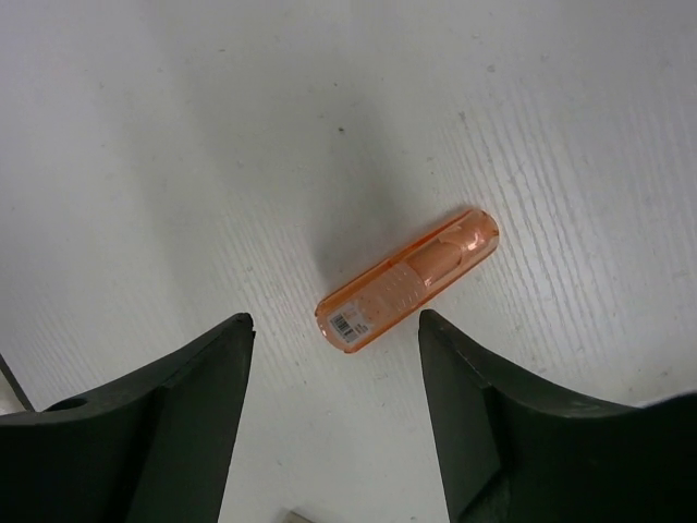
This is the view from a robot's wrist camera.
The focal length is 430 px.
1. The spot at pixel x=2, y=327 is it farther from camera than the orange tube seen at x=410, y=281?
Yep.
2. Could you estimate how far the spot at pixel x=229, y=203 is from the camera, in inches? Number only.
7.5
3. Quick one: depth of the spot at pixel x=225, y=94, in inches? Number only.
7.0
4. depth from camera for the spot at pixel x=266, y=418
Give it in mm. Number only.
216
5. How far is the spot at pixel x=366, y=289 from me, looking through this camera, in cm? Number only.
17.9
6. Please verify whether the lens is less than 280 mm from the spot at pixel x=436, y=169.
Yep.
